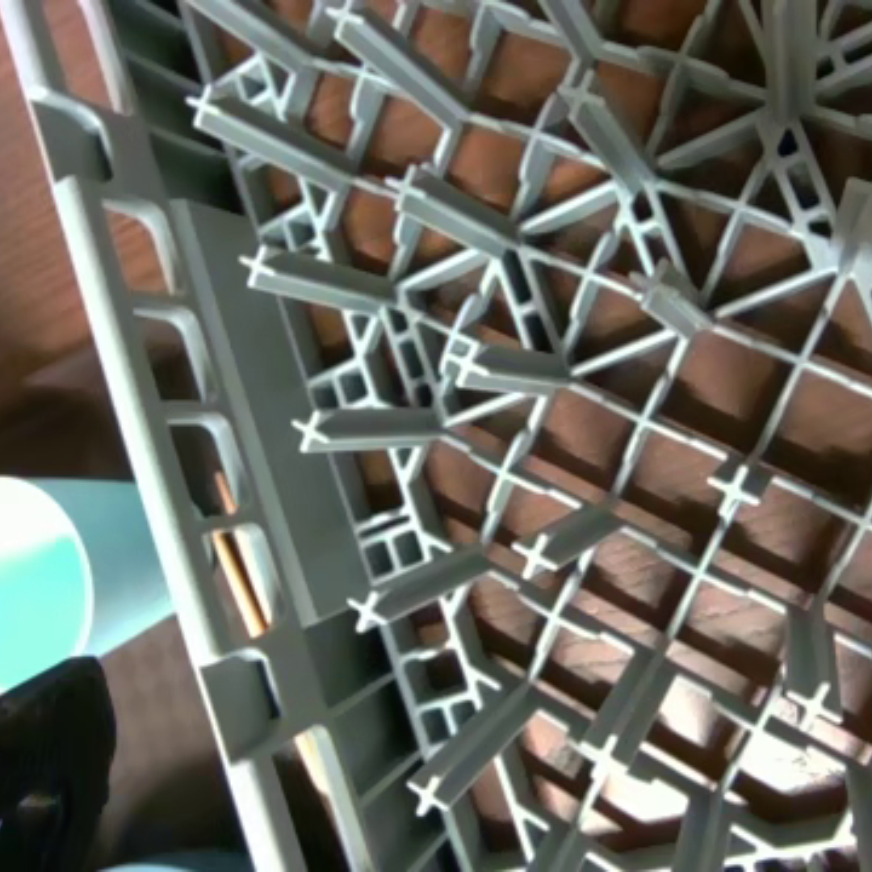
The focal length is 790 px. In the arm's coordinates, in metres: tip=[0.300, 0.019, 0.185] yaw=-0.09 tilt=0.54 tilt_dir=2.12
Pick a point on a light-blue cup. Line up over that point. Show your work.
Light-blue cup: pixel (44, 582)
Spot straight below the gripper: (703, 532)
Error right in the image: about -0.252 m
Error up in the image: about -0.027 m
Image right, in the arm's axes = (cos(yaw), sin(yaw)) = (cos(-0.09), sin(-0.09)) = (0.996, -0.090)
Image up, in the arm's axes = (-sin(yaw), cos(yaw)) = (0.090, 0.996)
Move = error right * image right + error up * image up = -0.252 * (0.996, -0.090) + (-0.027) * (0.090, 0.996) = (-0.253, -0.004) m
New position = tip + move = (0.300, 0.019) + (-0.253, -0.004) = (0.047, 0.015) m
Length of the move = sqrt((-0.253)^2 + (-0.004)^2) = 0.253 m
Lined up before moving (within 0.02 m)? 0.253 >= 0.02, so no
